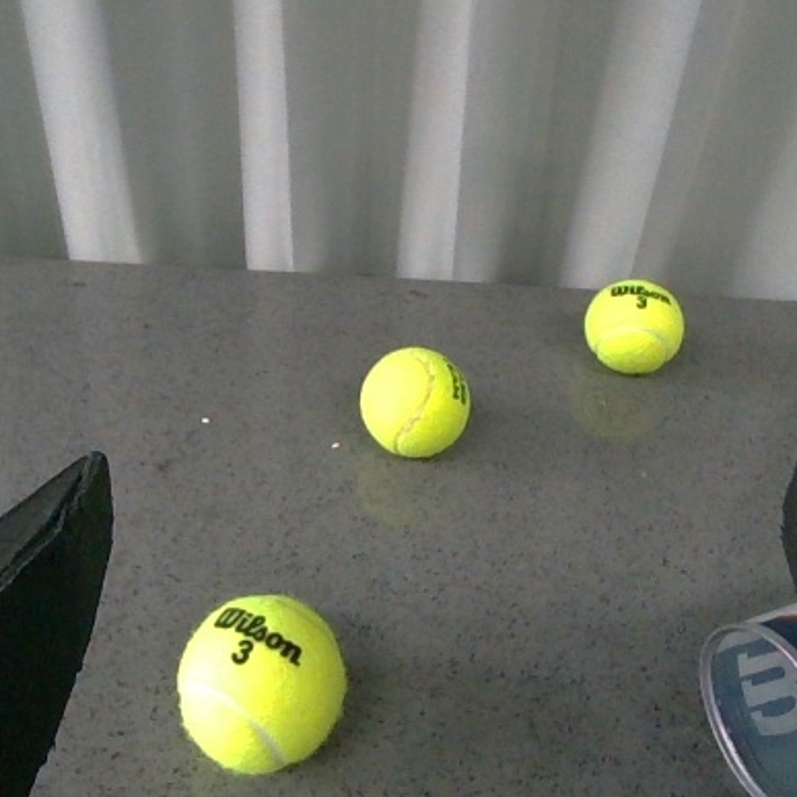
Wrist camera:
Q1. Suppose you drive the end effector forward by 200 millimeters. Would you still come up short of the ball near [264, 680]? (yes/no)
A1. No.

Q2. In the tool frame, what's the up-or-down component of the offset to the ball near [264, 680] from the tool axis? [mm] A rough figure will do.
A2. Target offset 204 millimeters down.

Q3. Looking down from my wrist, is the ball near [264, 680] off to my left? (yes/no)
A3. Yes.

